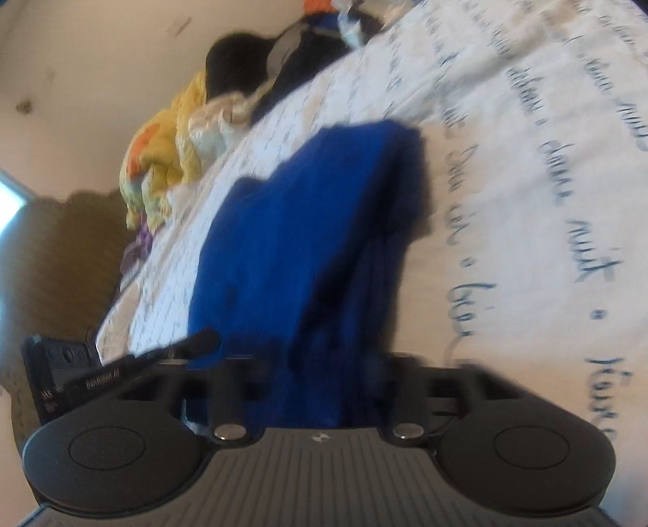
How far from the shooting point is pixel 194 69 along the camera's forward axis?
1605 mm

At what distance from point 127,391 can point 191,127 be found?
0.849 meters

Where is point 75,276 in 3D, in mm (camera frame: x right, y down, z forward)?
(-1248, 23, 1153)

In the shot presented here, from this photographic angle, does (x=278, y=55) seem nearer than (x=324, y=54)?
No

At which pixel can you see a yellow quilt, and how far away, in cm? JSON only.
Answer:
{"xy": [161, 154], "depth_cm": 82.4}

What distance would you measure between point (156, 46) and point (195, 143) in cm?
156.4

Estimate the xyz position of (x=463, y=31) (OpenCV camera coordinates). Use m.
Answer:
(0.169, -0.289, 0.247)

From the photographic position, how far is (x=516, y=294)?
12.0 centimetres

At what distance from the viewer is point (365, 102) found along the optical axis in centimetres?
31.4

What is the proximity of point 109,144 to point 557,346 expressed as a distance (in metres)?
2.590

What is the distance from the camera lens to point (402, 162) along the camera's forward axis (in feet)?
0.642

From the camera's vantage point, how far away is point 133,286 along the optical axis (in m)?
0.676

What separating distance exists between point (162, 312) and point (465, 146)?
0.520m

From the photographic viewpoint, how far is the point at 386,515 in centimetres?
3.5

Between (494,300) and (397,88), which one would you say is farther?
(397,88)

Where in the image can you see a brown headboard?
(60, 259)

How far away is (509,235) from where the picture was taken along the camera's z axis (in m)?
0.134

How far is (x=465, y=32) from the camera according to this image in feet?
0.792

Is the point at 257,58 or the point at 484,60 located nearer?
the point at 484,60
